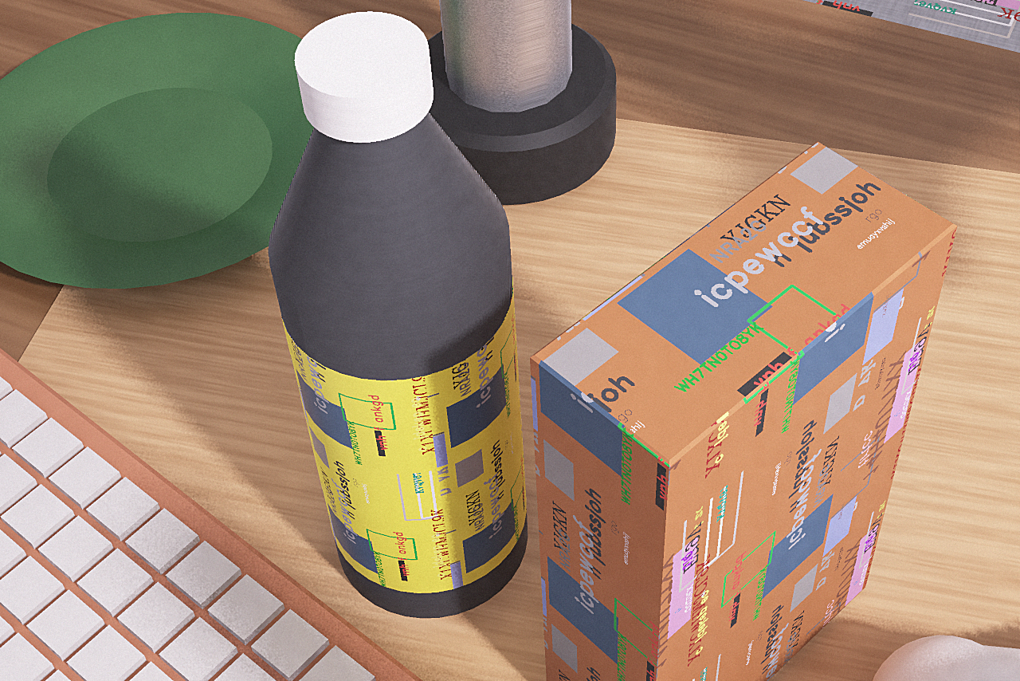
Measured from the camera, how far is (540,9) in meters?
0.535

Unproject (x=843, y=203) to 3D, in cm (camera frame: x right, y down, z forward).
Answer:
(7.7, -3.2, 35.5)

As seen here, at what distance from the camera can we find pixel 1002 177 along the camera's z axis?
1.912ft

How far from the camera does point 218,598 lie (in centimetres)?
46.1

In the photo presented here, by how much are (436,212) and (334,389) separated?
0.060 meters

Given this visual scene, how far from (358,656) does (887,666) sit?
0.491ft

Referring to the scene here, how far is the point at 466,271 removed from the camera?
0.368 metres

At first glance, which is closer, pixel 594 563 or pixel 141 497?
pixel 594 563

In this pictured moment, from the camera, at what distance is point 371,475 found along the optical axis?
1.360 feet

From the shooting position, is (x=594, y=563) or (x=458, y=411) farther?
(x=458, y=411)

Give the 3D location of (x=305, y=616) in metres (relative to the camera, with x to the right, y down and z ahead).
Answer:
(-0.061, 0.082, 0.455)

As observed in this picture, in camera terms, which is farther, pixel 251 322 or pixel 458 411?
pixel 251 322

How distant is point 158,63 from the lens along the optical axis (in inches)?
24.98

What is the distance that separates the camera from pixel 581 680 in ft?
1.372

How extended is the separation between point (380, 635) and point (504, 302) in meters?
0.132

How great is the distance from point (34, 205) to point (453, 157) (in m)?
0.277

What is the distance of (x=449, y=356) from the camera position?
38.0cm

